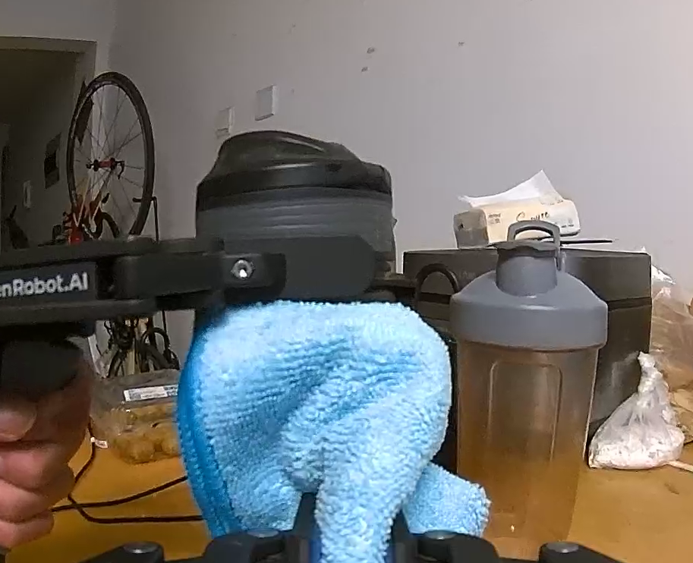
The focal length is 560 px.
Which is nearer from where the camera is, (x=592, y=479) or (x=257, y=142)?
(x=257, y=142)

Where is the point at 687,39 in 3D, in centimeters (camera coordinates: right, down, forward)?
(57.3, -44.1, 77.6)

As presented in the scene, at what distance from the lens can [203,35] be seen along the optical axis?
183.2 centimetres

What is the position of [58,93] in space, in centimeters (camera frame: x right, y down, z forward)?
(-158.7, -110.9, 275.1)

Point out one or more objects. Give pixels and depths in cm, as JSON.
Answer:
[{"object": "shaker", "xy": [526, 382], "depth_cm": 28.8}, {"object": "wooden table", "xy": [688, 542], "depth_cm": 32.5}, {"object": "soft cloth", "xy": [316, 391], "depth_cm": 12.1}]

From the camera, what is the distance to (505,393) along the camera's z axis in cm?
29.4

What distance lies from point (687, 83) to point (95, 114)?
2.32m

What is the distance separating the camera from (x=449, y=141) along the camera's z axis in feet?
3.78

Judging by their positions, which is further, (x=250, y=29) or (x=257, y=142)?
(x=250, y=29)

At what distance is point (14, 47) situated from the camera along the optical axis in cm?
222.5

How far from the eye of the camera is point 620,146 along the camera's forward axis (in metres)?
0.89

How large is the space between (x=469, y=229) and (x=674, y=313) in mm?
322

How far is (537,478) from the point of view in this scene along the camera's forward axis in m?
0.29

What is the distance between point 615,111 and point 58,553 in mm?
1012

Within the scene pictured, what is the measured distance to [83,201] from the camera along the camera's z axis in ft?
7.23

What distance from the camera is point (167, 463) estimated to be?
0.52m

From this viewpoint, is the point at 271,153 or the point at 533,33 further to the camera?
the point at 533,33

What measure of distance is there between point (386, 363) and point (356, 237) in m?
0.06
